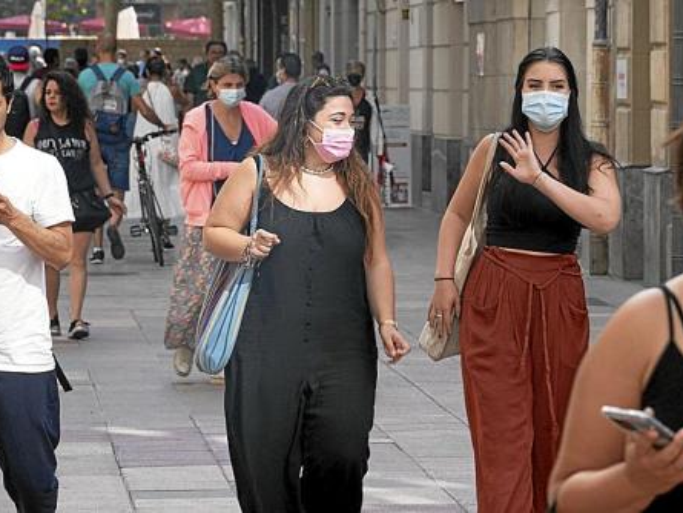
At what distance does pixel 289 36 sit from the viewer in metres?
50.4

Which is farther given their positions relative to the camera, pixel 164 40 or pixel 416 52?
pixel 164 40

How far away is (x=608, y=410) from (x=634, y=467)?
0.13 metres

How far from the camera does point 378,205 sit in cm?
724

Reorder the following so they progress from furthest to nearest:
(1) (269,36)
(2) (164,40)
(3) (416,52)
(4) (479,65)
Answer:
(2) (164,40)
(1) (269,36)
(3) (416,52)
(4) (479,65)

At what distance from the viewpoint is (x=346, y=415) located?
688cm

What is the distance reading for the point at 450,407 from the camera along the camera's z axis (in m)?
11.8

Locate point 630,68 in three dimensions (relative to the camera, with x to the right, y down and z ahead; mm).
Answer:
(2284, -1488, 19374)

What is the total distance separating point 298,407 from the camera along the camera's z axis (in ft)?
22.7

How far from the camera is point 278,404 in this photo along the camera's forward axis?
22.6 ft

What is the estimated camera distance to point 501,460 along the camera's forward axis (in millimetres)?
7354

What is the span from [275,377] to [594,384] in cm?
337

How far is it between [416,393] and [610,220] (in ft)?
16.5

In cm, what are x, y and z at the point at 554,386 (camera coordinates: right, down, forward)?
(65, 39, 744)

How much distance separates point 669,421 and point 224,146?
8.62m

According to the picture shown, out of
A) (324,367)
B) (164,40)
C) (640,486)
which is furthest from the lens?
(164,40)

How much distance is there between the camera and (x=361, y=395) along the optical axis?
22.7 feet

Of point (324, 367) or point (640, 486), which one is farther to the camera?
point (324, 367)

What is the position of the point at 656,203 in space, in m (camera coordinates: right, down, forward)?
(2.33, -0.39, 18.15)

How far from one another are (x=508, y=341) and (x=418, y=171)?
2304 cm

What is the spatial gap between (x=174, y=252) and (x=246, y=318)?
1536 centimetres

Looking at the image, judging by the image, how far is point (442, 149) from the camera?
28.6m
